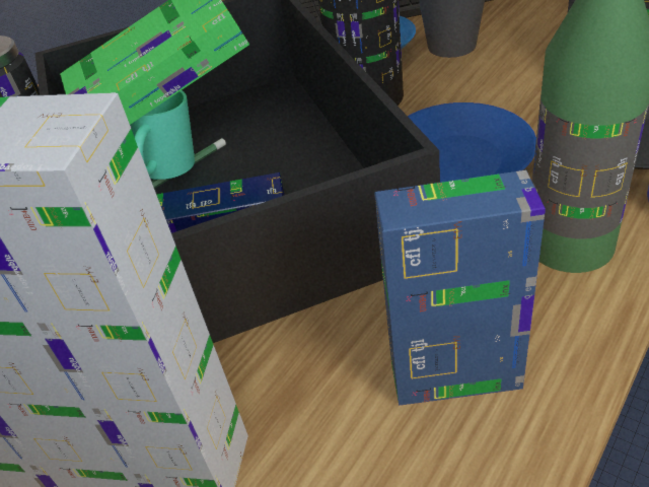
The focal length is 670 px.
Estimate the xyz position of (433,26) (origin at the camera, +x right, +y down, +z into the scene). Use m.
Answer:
(0.138, -0.274, 0.852)

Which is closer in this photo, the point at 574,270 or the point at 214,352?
the point at 214,352

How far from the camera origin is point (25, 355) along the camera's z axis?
1.193 feet

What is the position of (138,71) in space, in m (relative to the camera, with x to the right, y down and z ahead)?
(-0.178, -0.165, 0.646)

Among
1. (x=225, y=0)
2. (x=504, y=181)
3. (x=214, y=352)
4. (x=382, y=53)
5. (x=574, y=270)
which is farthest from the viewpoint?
(x=225, y=0)

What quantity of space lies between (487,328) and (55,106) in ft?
0.98

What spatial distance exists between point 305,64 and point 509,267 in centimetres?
47.8

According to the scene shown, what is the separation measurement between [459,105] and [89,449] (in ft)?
1.72

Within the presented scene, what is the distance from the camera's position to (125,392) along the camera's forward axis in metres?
0.38

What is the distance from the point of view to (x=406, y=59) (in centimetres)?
88.8

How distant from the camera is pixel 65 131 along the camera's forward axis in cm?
28.6

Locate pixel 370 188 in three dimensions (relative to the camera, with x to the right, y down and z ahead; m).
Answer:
(0.036, -0.043, 0.530)

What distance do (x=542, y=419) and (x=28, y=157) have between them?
381mm

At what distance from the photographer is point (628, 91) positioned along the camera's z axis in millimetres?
461

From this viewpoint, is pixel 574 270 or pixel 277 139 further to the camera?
pixel 277 139

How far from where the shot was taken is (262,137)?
0.79m

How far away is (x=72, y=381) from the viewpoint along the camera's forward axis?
0.38 metres

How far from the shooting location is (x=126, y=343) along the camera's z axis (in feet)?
1.12

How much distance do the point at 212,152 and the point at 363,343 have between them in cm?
33.4

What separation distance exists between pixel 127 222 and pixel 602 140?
34.5cm

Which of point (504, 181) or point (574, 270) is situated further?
point (574, 270)

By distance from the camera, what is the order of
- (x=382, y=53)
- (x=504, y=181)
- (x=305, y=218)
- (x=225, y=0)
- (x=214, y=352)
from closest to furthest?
(x=504, y=181)
(x=214, y=352)
(x=305, y=218)
(x=382, y=53)
(x=225, y=0)

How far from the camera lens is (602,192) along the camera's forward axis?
1.704 ft
